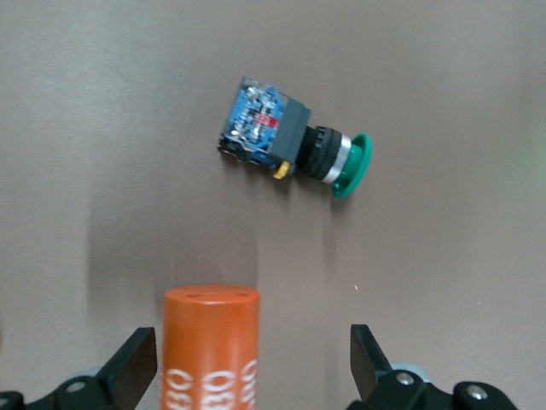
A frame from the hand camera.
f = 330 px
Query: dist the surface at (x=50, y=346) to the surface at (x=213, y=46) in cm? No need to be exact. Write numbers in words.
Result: eighteen centimetres
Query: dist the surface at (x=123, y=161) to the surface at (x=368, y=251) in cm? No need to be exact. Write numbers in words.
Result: fifteen centimetres
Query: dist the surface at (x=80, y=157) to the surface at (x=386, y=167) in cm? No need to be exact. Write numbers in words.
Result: eighteen centimetres
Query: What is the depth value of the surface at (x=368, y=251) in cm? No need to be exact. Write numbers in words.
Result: twenty-one centimetres
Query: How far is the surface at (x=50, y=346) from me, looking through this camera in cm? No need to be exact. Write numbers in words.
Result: fifteen centimetres
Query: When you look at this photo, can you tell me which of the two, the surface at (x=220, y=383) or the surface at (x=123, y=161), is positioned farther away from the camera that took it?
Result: the surface at (x=123, y=161)
